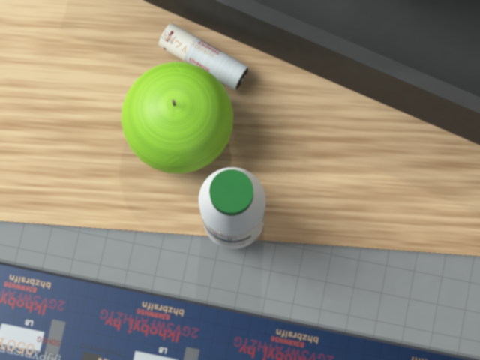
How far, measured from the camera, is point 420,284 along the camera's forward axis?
928 mm

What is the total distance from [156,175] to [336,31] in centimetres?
18.1

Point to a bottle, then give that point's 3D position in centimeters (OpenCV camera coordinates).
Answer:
[232,207], at (-0.5, 1.8, 82.7)

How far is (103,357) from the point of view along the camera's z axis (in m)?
1.526

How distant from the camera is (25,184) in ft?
3.095

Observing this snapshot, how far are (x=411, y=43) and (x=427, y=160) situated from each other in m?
0.094

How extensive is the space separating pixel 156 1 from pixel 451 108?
24.6 cm

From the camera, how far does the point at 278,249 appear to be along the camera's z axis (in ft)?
3.064

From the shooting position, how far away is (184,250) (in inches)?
36.78

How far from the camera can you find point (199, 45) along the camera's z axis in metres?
0.943

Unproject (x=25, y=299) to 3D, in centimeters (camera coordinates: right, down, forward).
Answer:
(-27.0, 15.1, 154.2)

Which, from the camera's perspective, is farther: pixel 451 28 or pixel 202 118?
pixel 451 28

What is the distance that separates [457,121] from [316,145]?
10.9 centimetres

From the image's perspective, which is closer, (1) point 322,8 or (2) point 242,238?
(2) point 242,238

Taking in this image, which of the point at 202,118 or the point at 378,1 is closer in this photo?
the point at 202,118

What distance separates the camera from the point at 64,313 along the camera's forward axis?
1.538 m

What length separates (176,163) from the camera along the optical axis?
35.04 inches

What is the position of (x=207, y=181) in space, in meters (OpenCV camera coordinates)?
(-0.023, 0.001, 0.860)
